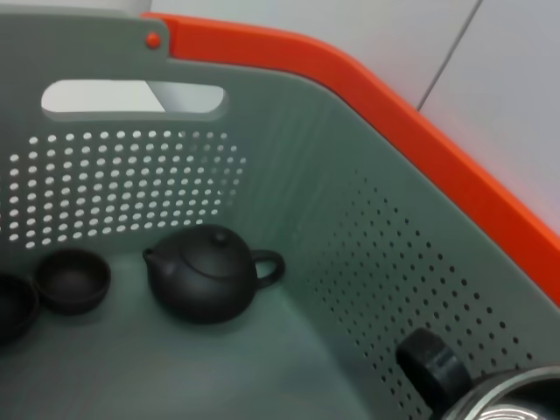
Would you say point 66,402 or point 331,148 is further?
point 331,148

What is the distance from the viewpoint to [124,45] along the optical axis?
0.953 ft

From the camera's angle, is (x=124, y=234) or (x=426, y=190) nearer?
(x=426, y=190)

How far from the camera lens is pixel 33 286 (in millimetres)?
343

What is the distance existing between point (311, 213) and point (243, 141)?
7.3cm

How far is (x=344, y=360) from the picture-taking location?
0.390 metres

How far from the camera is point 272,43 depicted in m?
0.334

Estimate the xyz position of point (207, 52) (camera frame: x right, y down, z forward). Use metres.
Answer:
(-0.047, -0.096, 0.319)

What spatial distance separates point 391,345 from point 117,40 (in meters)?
0.249

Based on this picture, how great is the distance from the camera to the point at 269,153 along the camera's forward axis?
388 millimetres

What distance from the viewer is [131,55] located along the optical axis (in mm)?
297

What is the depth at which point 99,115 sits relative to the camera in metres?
0.320

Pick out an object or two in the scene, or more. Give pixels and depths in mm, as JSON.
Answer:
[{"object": "small black bowl", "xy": [73, 278], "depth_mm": 359}, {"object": "black round teapot", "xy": [210, 270], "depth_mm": 362}]

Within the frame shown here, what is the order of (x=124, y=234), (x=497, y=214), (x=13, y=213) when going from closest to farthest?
(x=497, y=214) → (x=13, y=213) → (x=124, y=234)

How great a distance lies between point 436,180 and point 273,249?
0.556 ft

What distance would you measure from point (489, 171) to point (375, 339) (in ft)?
0.451

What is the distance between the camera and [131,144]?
34.1 centimetres

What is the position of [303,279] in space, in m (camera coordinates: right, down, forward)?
(0.014, 0.053, 0.414)
